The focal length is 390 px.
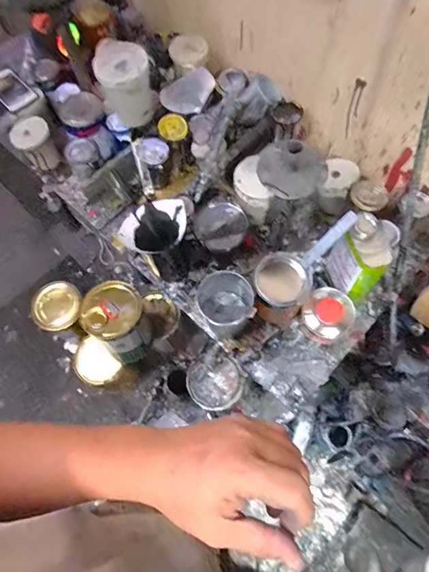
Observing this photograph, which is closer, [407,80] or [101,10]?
[407,80]

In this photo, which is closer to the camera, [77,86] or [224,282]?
[224,282]

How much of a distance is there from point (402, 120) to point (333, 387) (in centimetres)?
69.1

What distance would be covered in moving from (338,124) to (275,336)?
1.613 feet

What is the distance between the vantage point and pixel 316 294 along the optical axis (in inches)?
31.08

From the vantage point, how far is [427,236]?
0.865 meters

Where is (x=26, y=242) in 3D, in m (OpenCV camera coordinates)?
(-0.790, -0.181, 1.623)

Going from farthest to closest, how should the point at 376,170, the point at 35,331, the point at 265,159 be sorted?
the point at 35,331 → the point at 376,170 → the point at 265,159

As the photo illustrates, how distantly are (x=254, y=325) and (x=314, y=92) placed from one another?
536 millimetres

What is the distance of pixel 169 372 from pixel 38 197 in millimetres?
868

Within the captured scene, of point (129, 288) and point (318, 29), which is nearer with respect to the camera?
point (318, 29)

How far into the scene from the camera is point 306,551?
1125mm

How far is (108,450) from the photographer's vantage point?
1.037 feet

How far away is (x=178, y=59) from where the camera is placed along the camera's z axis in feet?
3.068

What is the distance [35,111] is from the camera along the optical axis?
1.010 meters

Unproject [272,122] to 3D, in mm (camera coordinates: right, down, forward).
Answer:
(138, -388, 920)

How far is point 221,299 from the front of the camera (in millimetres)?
816

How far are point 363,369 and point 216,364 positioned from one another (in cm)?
40.7

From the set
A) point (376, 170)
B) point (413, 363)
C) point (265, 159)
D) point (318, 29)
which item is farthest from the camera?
point (413, 363)

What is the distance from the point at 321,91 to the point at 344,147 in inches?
5.24

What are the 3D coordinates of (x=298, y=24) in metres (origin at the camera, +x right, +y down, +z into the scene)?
(0.168, -0.524, 0.774)

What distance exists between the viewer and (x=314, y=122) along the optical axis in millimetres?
925

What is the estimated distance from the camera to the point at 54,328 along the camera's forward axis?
1.243 metres
